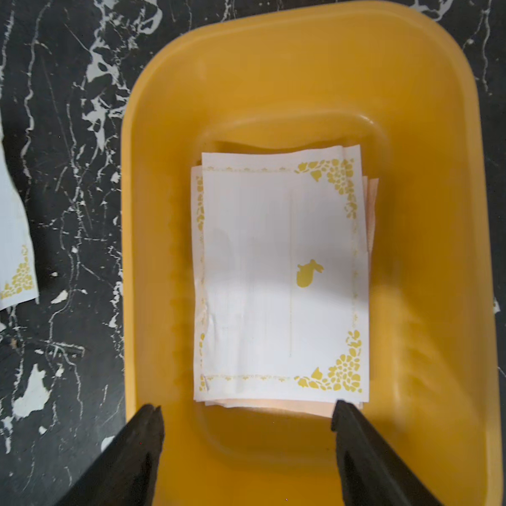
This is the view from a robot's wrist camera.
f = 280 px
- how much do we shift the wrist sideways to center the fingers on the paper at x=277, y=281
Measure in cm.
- Right 1.6 cm.
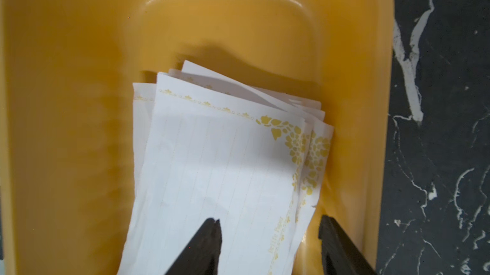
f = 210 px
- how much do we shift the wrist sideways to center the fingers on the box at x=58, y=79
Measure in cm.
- Left 10.9 cm.
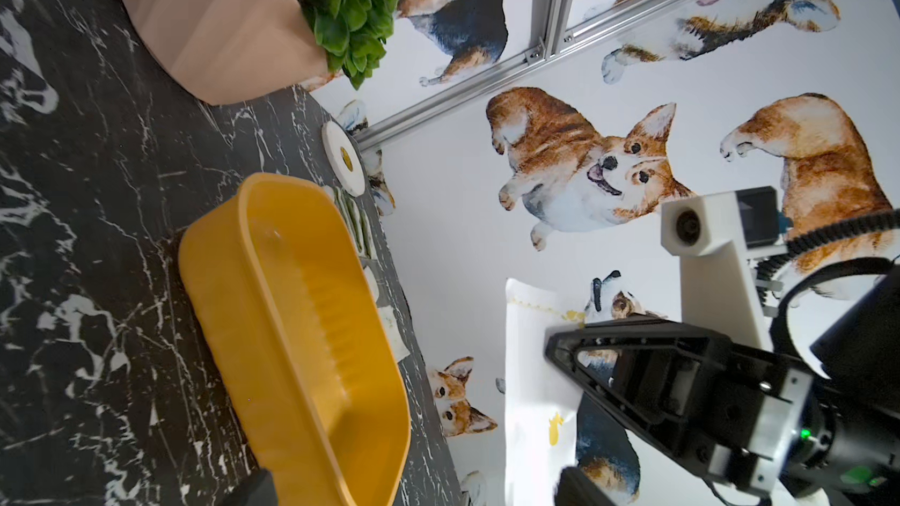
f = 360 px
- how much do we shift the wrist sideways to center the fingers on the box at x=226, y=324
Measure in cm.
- Left 11.4 cm.
